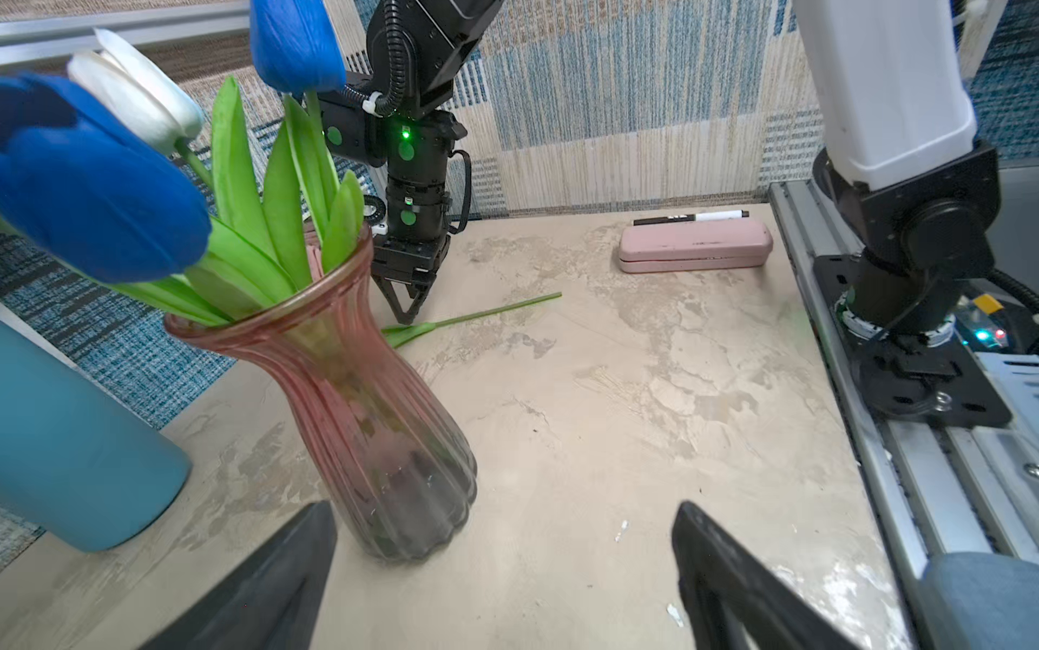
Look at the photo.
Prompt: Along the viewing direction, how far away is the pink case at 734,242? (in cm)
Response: It's 42.3 cm away.

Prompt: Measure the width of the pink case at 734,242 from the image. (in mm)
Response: 63 mm wide.

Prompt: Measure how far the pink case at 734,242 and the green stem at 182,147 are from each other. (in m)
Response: The distance is about 0.492 m.

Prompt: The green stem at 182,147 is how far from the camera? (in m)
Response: Depth: 0.168 m.

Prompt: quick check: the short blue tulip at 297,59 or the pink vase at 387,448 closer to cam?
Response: the short blue tulip

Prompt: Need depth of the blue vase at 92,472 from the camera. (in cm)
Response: About 31.6 cm from the camera.

